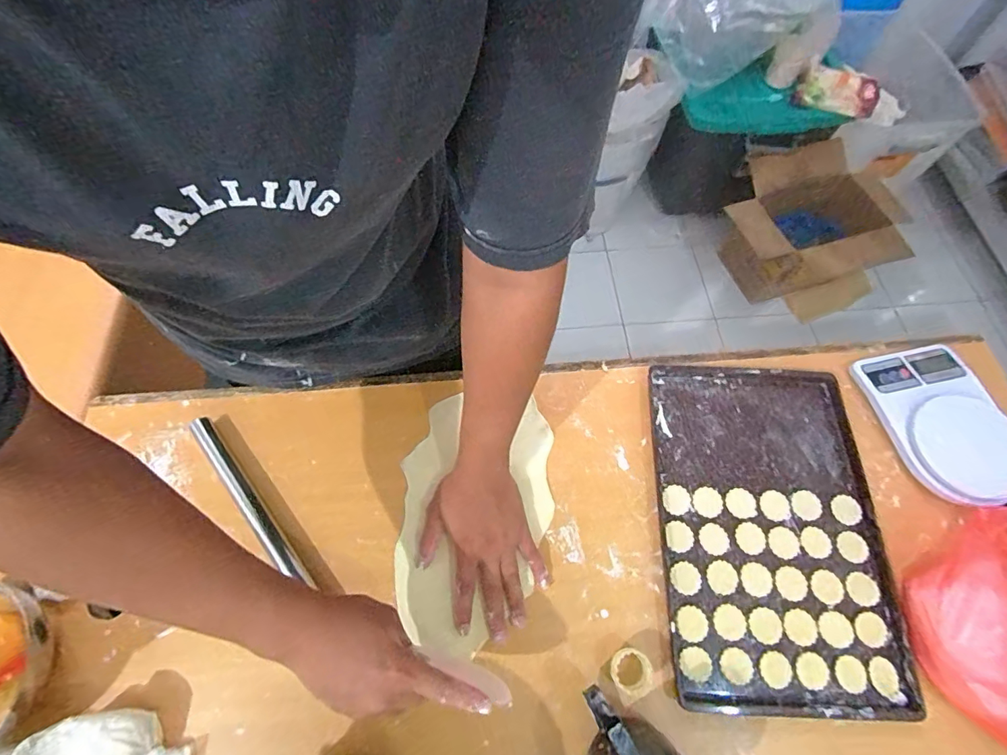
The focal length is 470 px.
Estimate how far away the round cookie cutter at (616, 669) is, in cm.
46.6
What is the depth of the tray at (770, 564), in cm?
53.7
